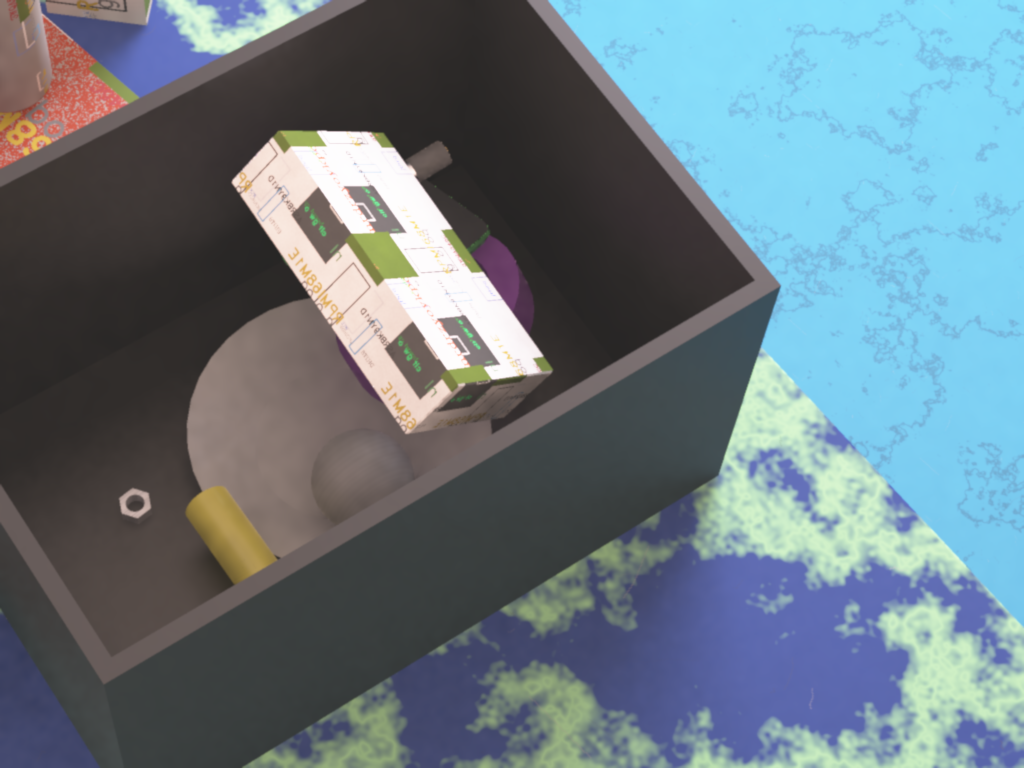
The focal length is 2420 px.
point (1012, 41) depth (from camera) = 2.39 m
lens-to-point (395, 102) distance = 1.36 m
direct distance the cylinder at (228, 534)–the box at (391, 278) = 0.19 m
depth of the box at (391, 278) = 1.18 m
